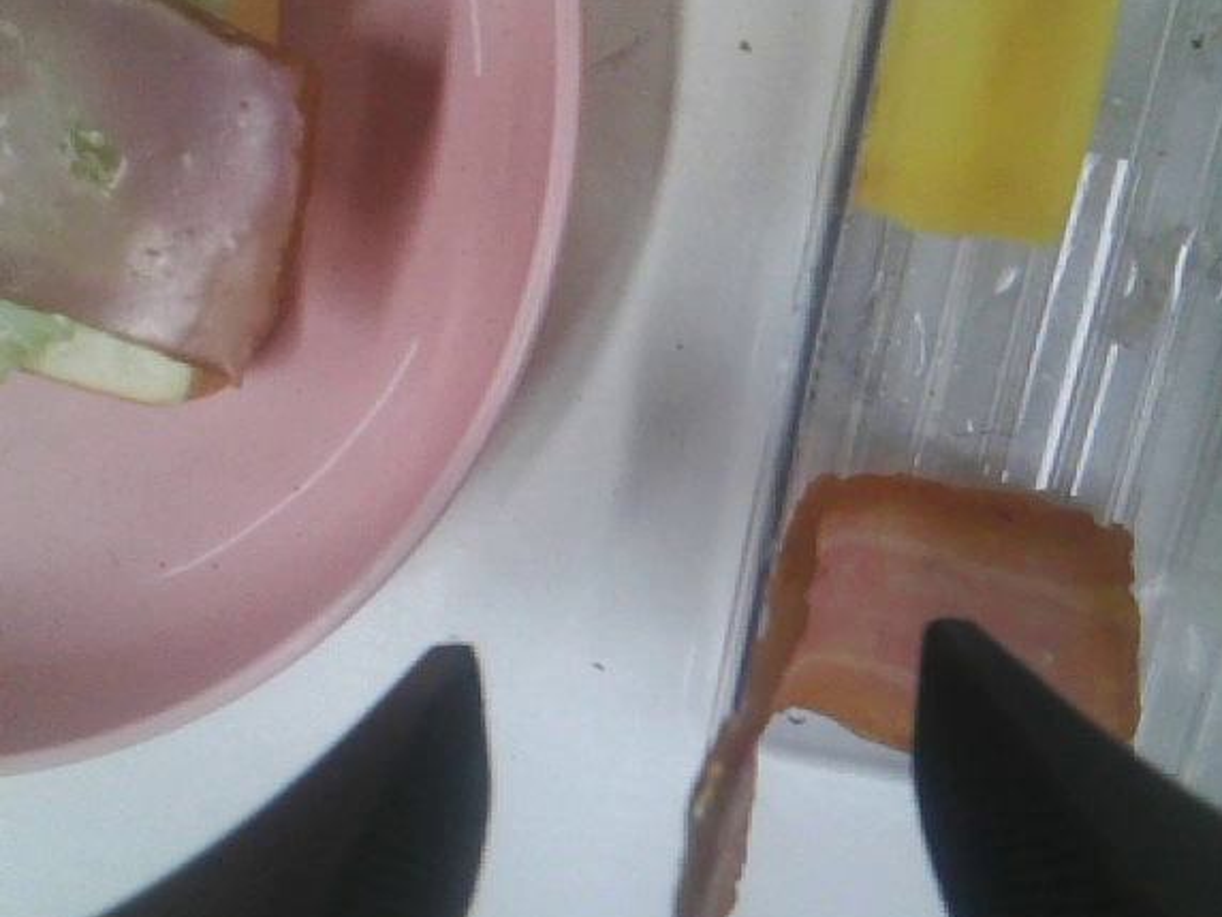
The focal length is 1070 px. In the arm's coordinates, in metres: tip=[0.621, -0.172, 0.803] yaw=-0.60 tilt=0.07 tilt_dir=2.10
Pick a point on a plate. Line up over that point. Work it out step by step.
Plate: pixel (186, 546)
Spot straight below the gripper: (700, 500)
Offset right in the picture ≈ -0.083 m
Offset up in the picture ≈ -0.007 m
Picture right, in the arm's axes = (cos(yaw), sin(yaw)) = (cos(-0.60), sin(-0.60)) = (0.825, -0.565)
Picture up, in the arm's axes = (-sin(yaw), cos(yaw)) = (0.565, 0.825)
Move = offset right × picture right + offset up × picture up = -0.083 × (0.825, -0.565) + (-0.007) × (0.565, 0.825) = (-0.072, 0.041) m
Target = tip + move = (0.621, -0.172) + (-0.072, 0.041) = (0.549, -0.131) m
Distance to move = √((-0.072)² + 0.041²) = 0.083 m
Lined up to begin with (within 0.02 m)? 0.083 ≥ 0.02, so no
